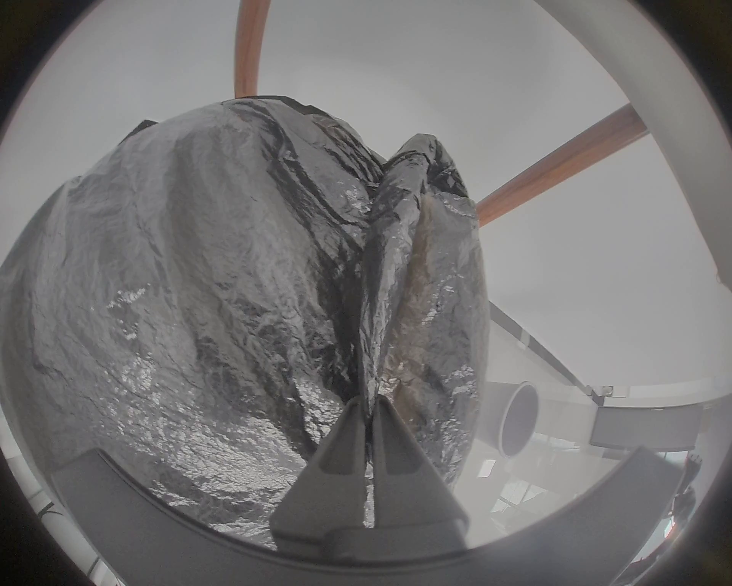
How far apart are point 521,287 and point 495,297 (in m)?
0.113

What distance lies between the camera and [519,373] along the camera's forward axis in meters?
0.749

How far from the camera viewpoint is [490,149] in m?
0.260

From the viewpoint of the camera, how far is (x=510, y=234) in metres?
0.388

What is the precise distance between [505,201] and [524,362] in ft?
3.174

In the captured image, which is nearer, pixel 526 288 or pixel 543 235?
pixel 543 235

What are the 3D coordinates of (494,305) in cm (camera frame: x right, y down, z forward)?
(47.1, 3.8, 65.5)

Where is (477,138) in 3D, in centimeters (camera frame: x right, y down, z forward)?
(18.8, -26.7, 25.5)

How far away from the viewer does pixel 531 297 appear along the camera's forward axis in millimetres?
518

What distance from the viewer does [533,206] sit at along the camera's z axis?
300 mm

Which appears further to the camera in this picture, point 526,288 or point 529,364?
point 529,364

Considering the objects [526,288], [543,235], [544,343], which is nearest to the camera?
[543,235]

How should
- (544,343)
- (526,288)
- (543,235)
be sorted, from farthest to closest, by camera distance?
(544,343) > (526,288) > (543,235)

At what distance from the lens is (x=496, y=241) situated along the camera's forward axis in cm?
42.9

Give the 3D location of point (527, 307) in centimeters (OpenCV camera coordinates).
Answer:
(55.7, 4.5, 56.8)

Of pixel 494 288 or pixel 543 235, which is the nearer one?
pixel 543 235

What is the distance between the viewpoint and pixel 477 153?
10.94 inches

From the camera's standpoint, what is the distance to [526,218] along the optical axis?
0.333m

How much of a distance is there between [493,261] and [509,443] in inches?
21.84

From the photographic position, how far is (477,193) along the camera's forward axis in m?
0.351

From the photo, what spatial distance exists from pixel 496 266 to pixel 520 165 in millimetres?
303

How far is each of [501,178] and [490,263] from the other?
0.265 metres

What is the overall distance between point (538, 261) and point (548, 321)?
0.337 meters
